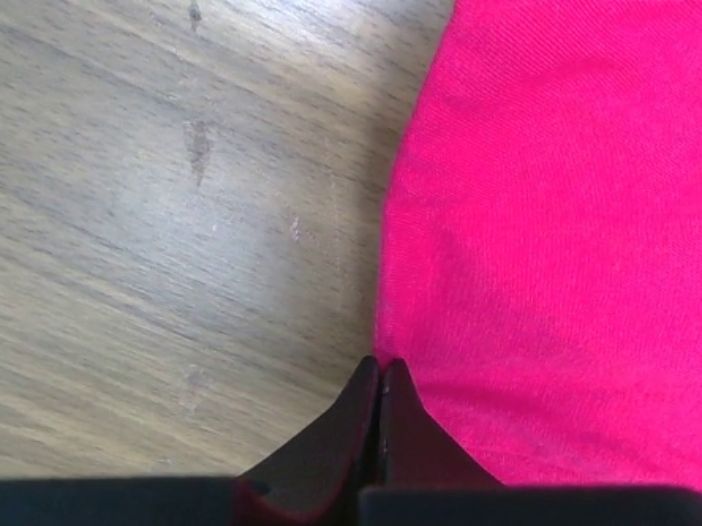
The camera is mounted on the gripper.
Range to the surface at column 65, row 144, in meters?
Approximately 0.139m
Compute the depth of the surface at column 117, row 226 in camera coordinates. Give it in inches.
Approximately 5.7in
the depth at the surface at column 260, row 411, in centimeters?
Approximately 15.6cm
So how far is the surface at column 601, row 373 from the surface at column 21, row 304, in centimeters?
Approximately 13.8cm
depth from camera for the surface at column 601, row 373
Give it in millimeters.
Approximately 144mm
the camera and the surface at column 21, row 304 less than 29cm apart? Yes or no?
Yes
